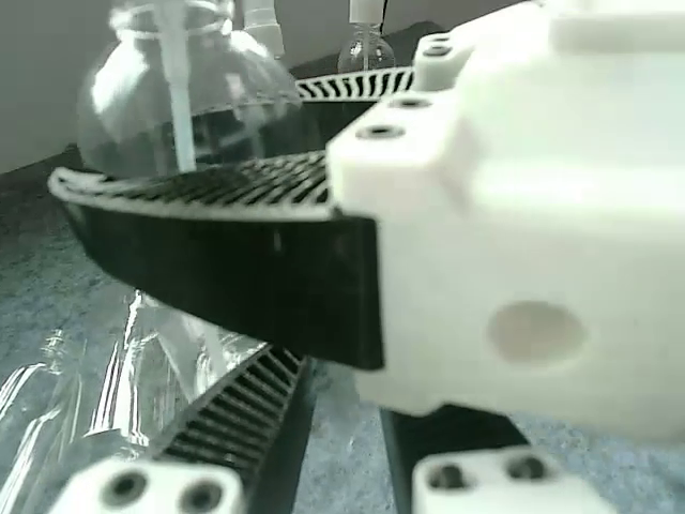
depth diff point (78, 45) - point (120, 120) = 315 mm.
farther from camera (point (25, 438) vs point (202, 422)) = Point (25, 438).
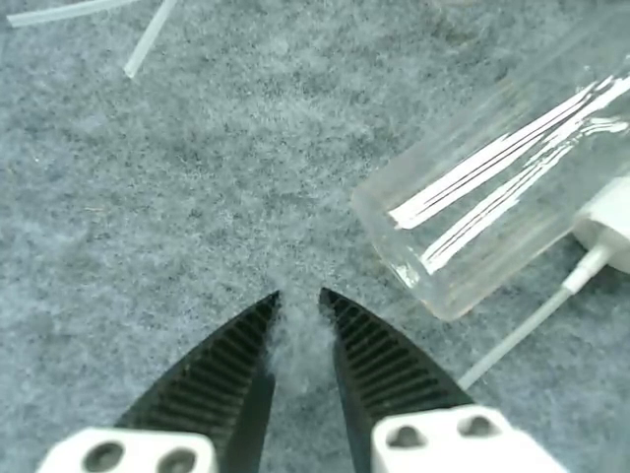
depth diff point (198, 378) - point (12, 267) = -44 mm.
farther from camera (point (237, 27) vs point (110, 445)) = Point (237, 27).
